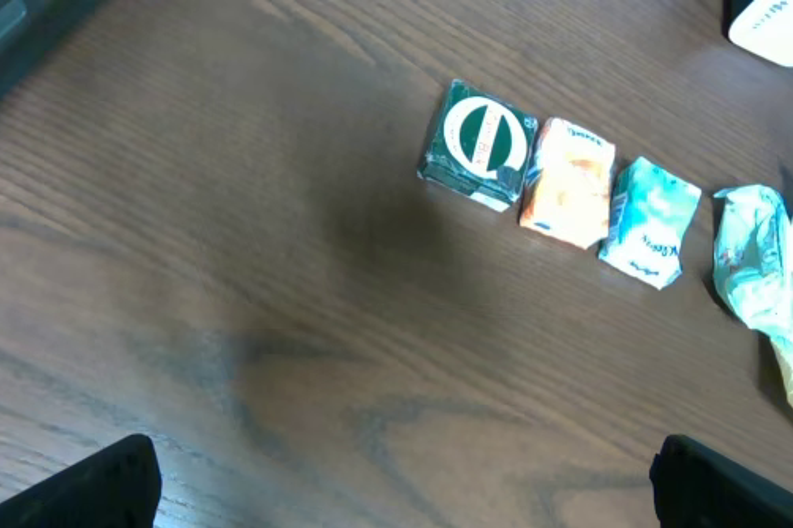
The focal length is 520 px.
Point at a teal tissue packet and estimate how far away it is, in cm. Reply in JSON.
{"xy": [754, 283], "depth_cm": 33.2}
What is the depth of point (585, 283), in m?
0.337
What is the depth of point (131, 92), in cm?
28.5
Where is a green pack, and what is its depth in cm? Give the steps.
Location: (477, 155)
Opposite edges: (432, 125), (526, 166)
Apparent size = √((526 − 432)² + (166 − 125)²) = 103 px
Real size ≈ 6.3 cm
Depth = focal length × real size ÷ apparent size = 520 × 6.3 ÷ 103 = 31.8 cm
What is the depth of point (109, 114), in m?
0.278
